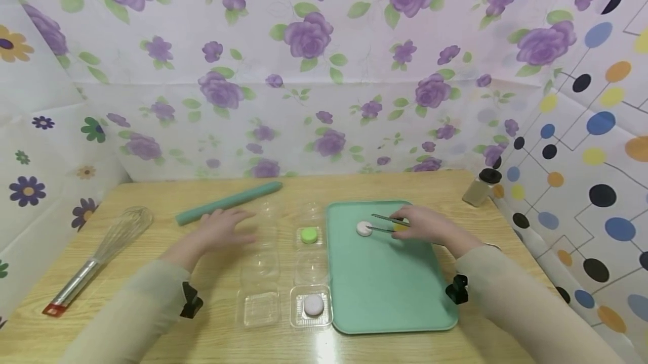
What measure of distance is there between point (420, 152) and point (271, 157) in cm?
40.4

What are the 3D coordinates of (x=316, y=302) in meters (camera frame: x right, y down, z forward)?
(-0.016, 0.237, 0.442)

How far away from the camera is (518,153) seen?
0.561 meters

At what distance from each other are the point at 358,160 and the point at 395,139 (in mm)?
117

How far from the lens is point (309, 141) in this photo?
0.632 m

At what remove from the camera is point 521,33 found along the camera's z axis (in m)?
0.486

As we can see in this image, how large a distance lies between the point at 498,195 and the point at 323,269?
48.8 cm

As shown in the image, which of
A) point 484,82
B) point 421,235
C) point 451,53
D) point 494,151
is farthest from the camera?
point 494,151

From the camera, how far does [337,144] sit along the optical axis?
644 mm

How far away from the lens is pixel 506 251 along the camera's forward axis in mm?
539

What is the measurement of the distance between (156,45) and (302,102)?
284mm

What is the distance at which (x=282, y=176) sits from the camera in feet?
2.328

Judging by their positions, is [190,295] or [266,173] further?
[266,173]

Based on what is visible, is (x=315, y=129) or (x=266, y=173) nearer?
(x=315, y=129)

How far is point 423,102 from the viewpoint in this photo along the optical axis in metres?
0.576

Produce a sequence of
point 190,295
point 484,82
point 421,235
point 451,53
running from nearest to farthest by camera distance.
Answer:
point 190,295
point 421,235
point 451,53
point 484,82

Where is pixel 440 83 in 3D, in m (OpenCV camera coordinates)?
(0.249, -0.242, 0.543)

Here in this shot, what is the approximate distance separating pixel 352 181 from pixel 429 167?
0.230 m

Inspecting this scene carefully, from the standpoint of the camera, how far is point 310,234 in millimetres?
552

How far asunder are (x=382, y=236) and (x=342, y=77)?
39.0cm

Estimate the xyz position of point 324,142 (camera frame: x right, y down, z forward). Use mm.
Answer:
(-3, -116, 636)

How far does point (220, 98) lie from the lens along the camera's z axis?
531 mm
